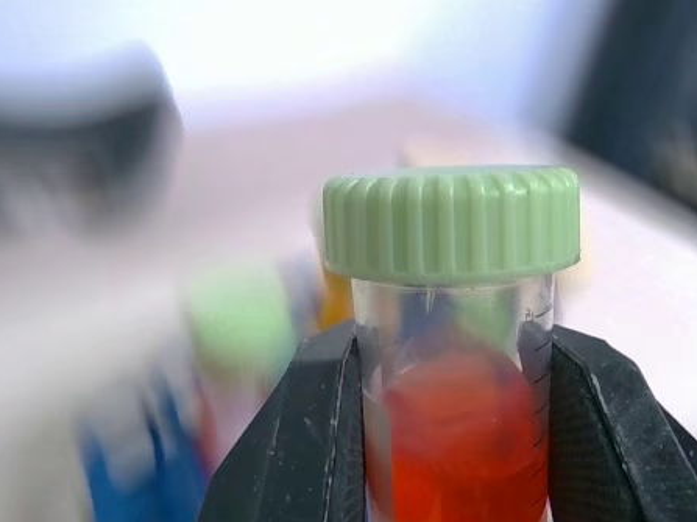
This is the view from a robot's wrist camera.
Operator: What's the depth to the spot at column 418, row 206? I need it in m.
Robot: 0.072 meters.
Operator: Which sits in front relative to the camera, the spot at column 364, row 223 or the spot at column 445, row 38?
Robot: The spot at column 364, row 223.
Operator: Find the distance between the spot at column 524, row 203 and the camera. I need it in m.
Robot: 0.071 meters.
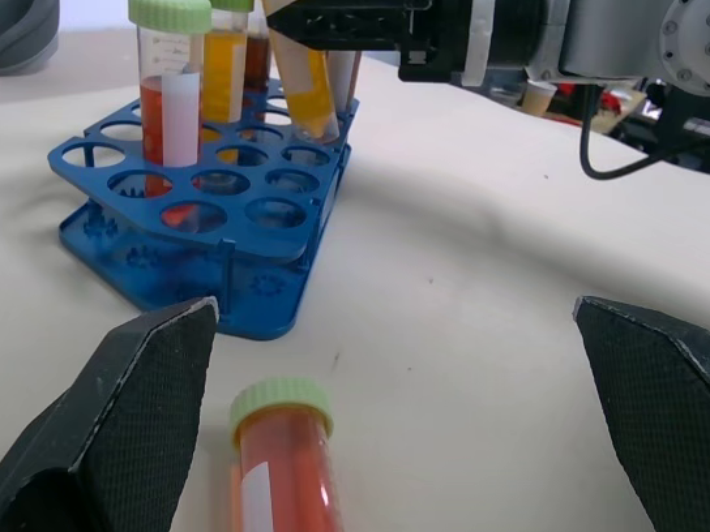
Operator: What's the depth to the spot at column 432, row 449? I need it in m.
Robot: 0.194 meters.
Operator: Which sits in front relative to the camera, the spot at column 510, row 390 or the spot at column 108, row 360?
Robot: The spot at column 108, row 360.
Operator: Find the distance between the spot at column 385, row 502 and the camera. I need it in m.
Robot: 0.172 meters.
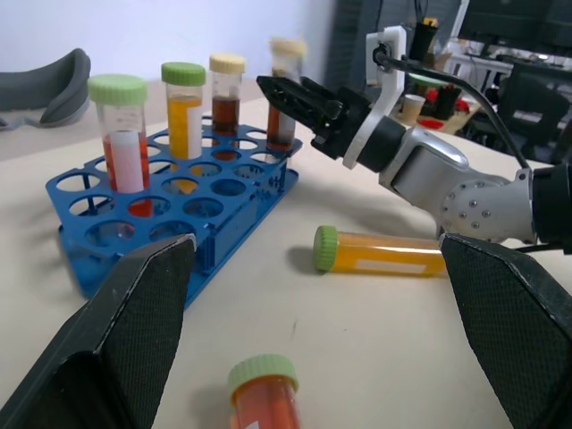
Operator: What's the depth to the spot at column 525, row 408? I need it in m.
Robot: 0.067 meters.
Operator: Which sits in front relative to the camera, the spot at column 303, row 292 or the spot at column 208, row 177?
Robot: The spot at column 303, row 292.
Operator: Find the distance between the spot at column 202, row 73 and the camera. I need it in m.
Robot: 0.287 meters.
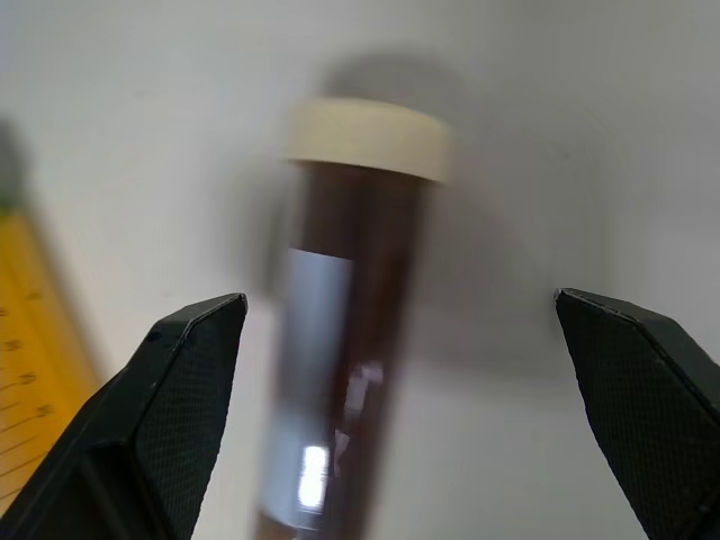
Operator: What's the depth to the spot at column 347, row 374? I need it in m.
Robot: 0.095 meters.
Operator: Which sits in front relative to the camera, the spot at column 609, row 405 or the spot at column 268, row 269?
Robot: The spot at column 609, row 405.
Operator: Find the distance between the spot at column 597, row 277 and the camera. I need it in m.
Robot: 0.105 meters.
